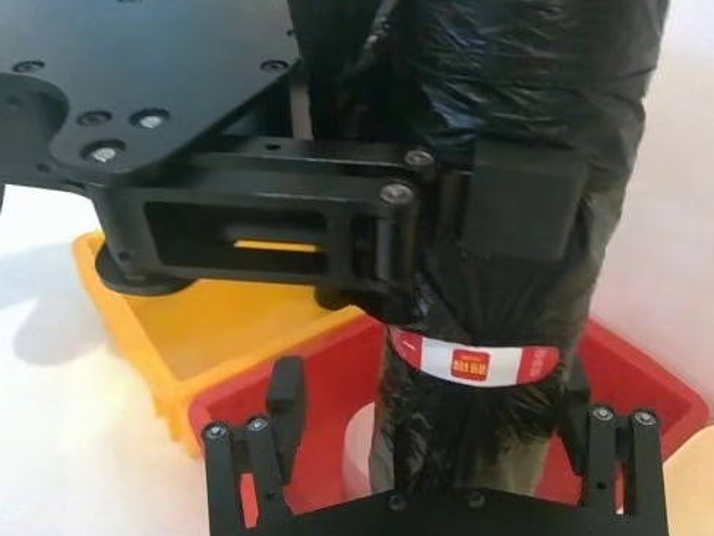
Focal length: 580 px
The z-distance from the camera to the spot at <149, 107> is 0.094 meters.
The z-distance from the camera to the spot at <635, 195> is 0.338 meters.
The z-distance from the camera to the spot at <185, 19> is 0.120 meters.
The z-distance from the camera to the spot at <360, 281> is 0.094 meters.
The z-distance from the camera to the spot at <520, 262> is 0.102 meters.
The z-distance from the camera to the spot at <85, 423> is 0.380 meters.
